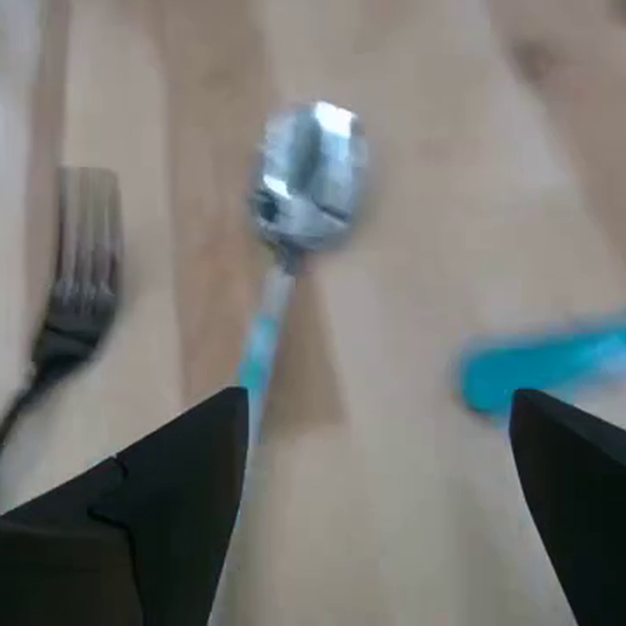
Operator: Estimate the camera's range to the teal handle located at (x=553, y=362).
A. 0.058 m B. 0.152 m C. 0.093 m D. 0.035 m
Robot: B
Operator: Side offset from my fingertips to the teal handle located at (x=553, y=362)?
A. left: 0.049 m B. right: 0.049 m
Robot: B
